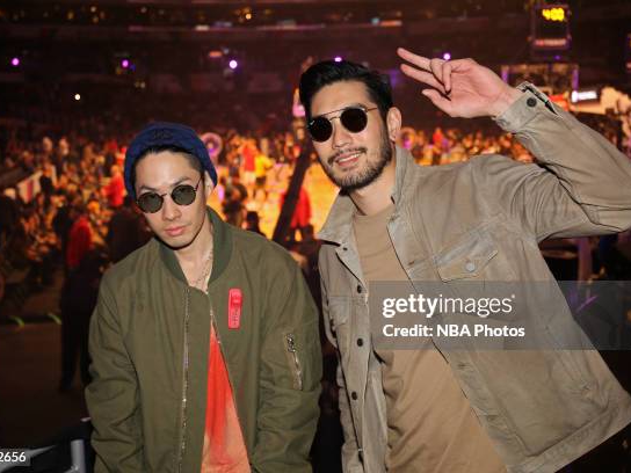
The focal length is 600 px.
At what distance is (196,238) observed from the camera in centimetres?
265

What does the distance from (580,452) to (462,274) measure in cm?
80

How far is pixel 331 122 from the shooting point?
2.61 m

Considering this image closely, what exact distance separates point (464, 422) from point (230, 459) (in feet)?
3.14

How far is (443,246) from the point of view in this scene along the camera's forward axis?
2453 millimetres

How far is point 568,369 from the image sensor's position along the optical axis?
2273mm

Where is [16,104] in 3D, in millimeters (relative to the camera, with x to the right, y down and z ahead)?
(-13618, -6002, 27000)

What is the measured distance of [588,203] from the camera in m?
2.06

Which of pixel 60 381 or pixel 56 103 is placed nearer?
pixel 60 381

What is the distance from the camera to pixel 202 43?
123 feet

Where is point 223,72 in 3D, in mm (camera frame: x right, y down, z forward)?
(-5597, -9960, 36158)

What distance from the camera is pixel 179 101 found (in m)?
36.5

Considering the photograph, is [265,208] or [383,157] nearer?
[383,157]

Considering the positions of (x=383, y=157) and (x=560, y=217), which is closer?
(x=560, y=217)

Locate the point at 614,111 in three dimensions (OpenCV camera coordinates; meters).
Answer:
(5.61, -2.34, 11.33)

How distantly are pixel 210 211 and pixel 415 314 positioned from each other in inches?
40.6

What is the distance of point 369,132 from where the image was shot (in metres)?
2.58

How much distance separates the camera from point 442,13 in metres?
34.9

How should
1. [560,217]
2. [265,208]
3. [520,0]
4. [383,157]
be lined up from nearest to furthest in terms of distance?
1. [560,217]
2. [383,157]
3. [265,208]
4. [520,0]

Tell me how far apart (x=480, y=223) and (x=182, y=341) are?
4.26ft

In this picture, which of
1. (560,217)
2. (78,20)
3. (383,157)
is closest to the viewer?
(560,217)

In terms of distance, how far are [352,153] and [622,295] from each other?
13.8 ft

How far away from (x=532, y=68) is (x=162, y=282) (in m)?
10.3
